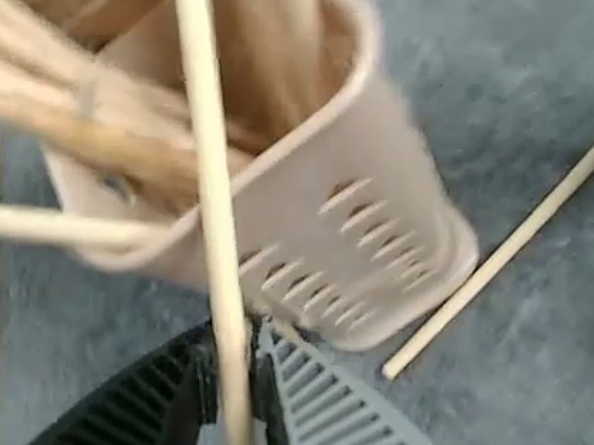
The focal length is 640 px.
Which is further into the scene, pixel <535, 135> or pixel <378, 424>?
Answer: pixel <535, 135>
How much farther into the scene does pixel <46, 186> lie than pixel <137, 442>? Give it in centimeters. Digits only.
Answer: 25.7
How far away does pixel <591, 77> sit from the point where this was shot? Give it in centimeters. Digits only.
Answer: 25.8
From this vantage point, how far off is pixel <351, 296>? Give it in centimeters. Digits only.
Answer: 21.1
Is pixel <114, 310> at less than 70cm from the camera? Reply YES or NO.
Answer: YES
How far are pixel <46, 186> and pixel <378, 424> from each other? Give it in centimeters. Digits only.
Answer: 30.2
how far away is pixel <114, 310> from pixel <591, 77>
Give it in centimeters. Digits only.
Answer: 23.0
